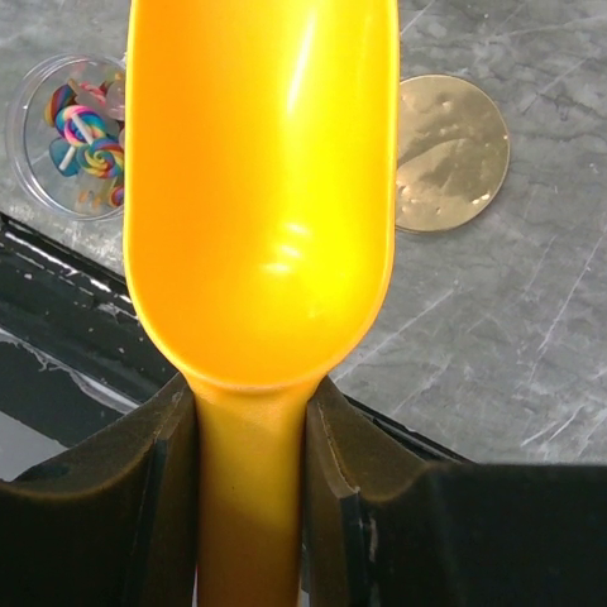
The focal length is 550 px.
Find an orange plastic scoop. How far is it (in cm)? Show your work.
Pixel: (261, 108)
Endpoints: (133, 300), (380, 304)
Size in the image = sqrt((380 - 133)**2 + (304 - 300)**2) = 247 px
True size ~ 5.3 cm
Distance from the camera = focal length * true size / size in the image = 550 * 5.3 / 247 = 11.8 cm
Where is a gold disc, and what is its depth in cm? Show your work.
Pixel: (450, 123)
Endpoints: (450, 228), (455, 77)
Size in the image = sqrt((455 - 450)**2 + (228 - 77)**2) = 151 px
True size ~ 7.8 cm
Distance from the camera = focal length * true size / size in the image = 550 * 7.8 / 151 = 28.4 cm
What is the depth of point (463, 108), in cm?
28.6
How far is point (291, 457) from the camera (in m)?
0.114
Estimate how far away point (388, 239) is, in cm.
11.9
